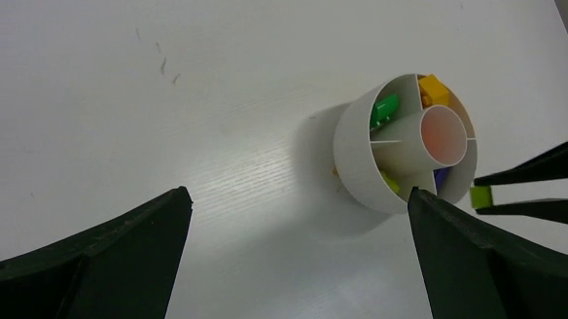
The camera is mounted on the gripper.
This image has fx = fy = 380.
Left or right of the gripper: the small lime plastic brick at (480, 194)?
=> Right.
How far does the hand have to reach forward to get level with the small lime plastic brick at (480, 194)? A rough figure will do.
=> 7 cm.
